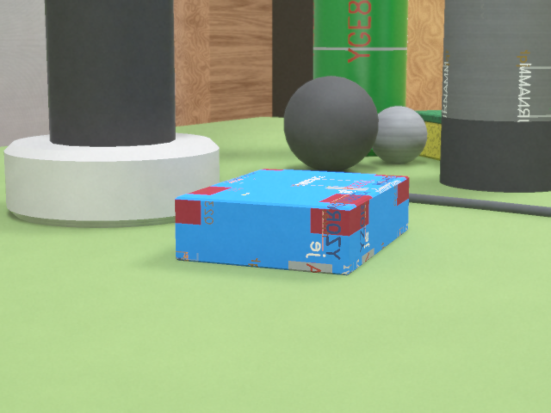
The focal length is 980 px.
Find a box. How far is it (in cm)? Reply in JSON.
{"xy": [293, 220], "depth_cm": 36.0}
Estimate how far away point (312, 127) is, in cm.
60.6
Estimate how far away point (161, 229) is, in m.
0.44
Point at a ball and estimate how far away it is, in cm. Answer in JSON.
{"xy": [331, 124], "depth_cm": 60.3}
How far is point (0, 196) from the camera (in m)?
0.54
